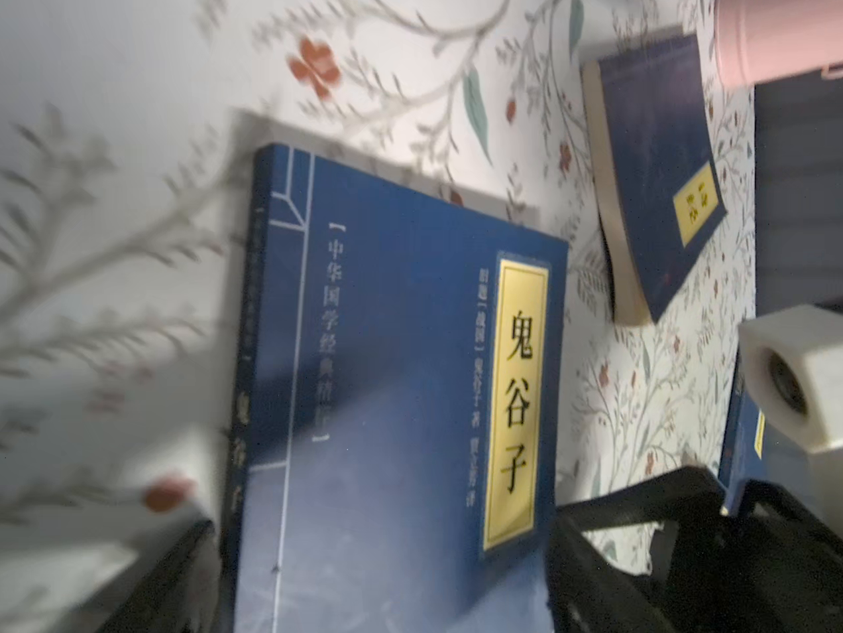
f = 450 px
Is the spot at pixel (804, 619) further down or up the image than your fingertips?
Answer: Down
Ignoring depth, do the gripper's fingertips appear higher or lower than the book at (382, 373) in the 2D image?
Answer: Lower
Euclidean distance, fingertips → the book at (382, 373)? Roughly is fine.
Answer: Approximately 0.03 meters
